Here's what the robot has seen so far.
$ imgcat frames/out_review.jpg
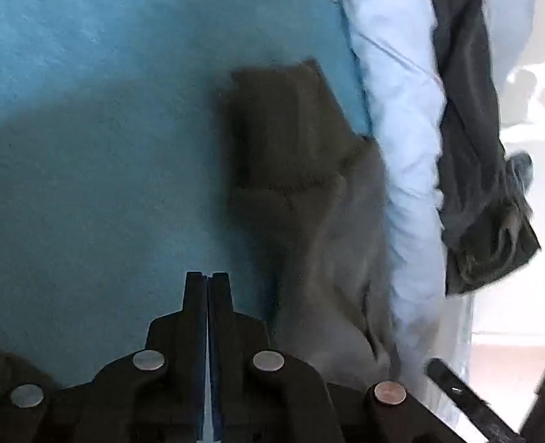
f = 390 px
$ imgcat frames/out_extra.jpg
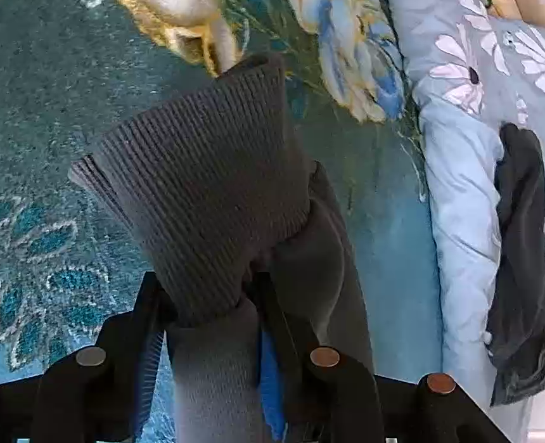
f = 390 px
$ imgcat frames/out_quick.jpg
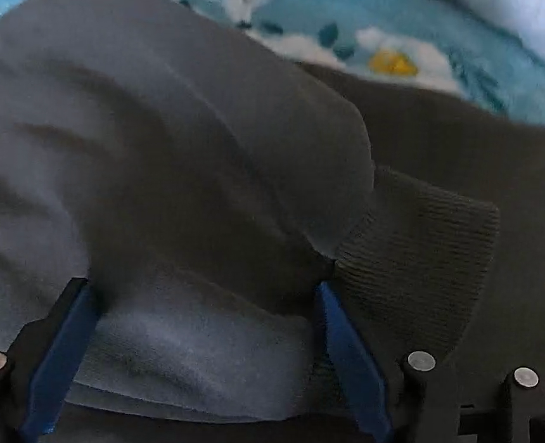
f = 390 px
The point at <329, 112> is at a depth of 0.120 m.
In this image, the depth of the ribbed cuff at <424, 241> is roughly 0.113 m.
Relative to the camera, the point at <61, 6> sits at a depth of 0.125 m.
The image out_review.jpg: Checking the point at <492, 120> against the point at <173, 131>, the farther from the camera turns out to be the point at <492, 120>.
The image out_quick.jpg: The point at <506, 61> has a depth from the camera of 0.229 m.
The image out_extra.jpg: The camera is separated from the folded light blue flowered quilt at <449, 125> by 0.389 m.
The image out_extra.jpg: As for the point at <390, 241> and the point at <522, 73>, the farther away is the point at <522, 73>.
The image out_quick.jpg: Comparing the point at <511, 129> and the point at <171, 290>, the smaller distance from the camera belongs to the point at <171, 290>.
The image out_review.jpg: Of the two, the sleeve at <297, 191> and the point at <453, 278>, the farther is the point at <453, 278>.
